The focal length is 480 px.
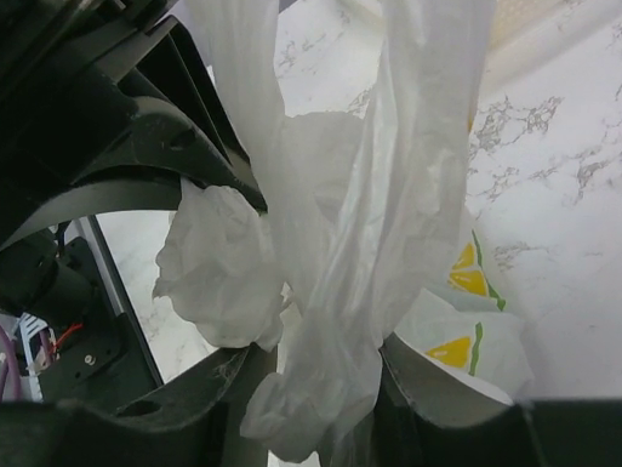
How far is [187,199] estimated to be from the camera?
0.488 feet

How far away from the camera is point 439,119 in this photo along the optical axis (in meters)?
0.118

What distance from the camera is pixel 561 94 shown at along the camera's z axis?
0.471 meters

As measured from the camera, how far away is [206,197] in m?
0.151

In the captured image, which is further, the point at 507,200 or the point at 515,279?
the point at 507,200

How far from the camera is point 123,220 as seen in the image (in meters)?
0.612

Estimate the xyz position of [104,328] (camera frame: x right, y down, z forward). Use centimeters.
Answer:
(-22.2, 10.2, 50.9)

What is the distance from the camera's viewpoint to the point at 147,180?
0.450 feet

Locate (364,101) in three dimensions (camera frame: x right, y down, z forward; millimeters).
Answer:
(64, -156, 566)

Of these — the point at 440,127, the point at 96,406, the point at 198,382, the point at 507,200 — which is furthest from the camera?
the point at 96,406

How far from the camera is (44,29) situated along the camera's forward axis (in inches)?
3.45

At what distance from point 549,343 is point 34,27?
375 mm

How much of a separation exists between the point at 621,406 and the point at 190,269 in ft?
0.364

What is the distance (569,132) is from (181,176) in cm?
41.8

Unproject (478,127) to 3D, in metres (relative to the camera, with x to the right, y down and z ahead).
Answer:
(0.172, -0.108, 0.486)

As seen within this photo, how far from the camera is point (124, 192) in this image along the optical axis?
13.3 cm

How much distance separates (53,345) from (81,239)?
14.0 centimetres

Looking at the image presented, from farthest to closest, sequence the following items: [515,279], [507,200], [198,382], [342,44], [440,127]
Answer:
[342,44] > [507,200] > [515,279] > [440,127] > [198,382]

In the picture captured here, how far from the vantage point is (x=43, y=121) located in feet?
0.302

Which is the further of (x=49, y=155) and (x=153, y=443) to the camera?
(x=49, y=155)

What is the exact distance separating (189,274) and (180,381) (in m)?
0.044

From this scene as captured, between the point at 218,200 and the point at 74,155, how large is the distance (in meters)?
0.057

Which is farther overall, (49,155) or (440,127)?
(440,127)
